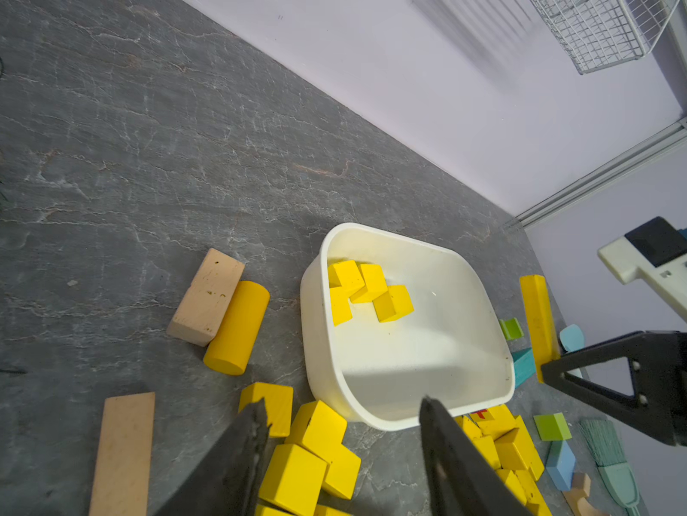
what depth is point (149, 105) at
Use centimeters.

27.6 centimeters, roughly.

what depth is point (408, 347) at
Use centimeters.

33.8 centimeters, roughly.

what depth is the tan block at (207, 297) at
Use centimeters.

20.4 centimeters, roughly.

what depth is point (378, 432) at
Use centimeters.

27.2 centimeters, roughly.

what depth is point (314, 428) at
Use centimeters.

20.8 centimeters, roughly.

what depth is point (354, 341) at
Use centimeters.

29.7 centimeters, roughly.

